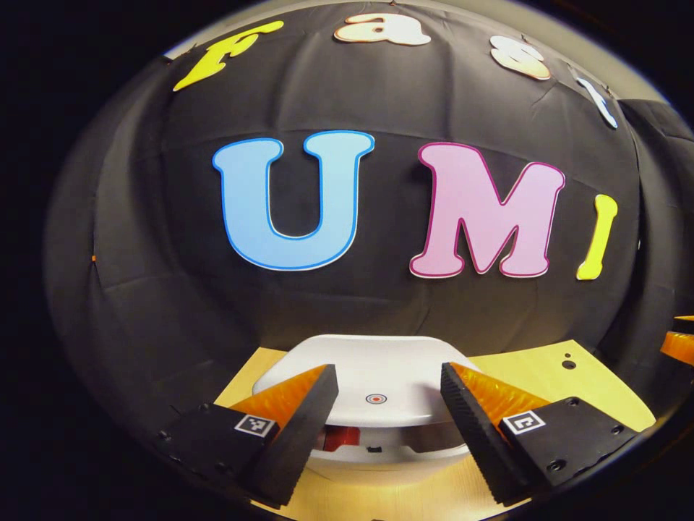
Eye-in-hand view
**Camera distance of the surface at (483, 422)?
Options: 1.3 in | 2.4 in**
2.4 in

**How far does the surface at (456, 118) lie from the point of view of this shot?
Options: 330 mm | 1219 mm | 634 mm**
330 mm

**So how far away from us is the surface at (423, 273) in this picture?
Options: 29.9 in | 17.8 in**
17.8 in

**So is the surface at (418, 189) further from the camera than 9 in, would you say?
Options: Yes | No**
Yes

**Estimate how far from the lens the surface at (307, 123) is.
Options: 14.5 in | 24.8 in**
14.5 in

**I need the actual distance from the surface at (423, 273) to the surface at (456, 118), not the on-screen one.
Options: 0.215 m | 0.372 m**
0.372 m

